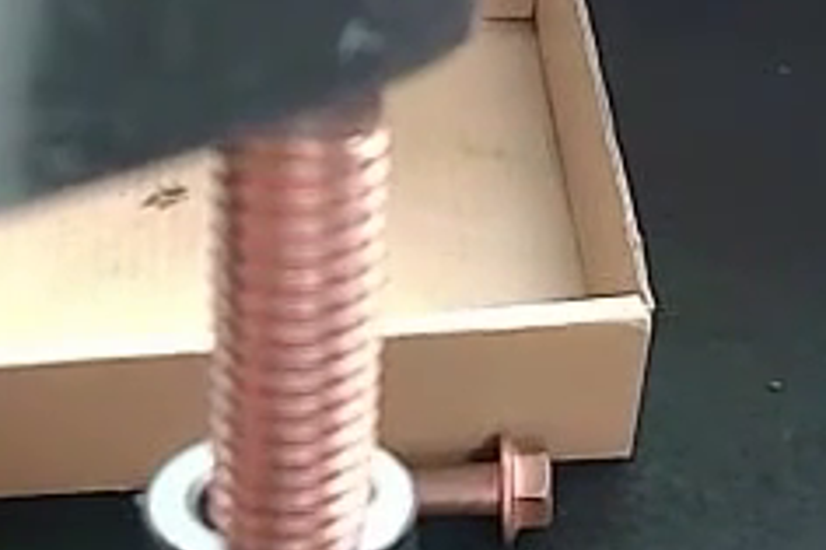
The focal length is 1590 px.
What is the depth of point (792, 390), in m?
0.329
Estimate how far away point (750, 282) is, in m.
0.350
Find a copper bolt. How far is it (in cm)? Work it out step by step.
Pixel: (509, 488)
Edges: (443, 514), (551, 473)
Span in the image = sqrt((551 - 443)^2 + (514 - 473)^2) = 116 px
Actual span ≈ 2.3 cm
Depth = focal length * actual span / span in the image = 1590 * 2.3 / 116 = 31.5 cm
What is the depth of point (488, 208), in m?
0.357
